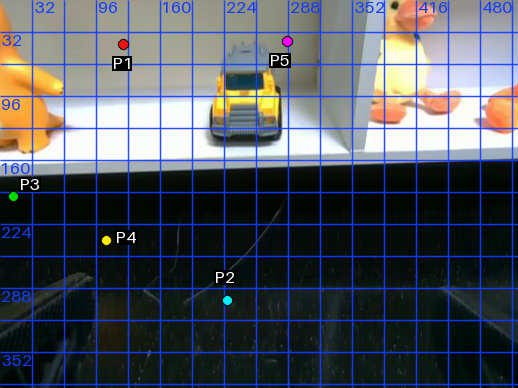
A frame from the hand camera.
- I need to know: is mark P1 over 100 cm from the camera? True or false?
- false
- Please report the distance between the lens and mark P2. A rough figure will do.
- I'd estimate 29 cm.
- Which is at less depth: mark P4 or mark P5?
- Pretty sure it's mark P4.
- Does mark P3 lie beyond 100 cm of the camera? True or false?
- false
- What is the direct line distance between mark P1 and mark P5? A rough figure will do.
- About 20 cm.
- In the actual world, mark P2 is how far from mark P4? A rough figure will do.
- Close to 15 cm.
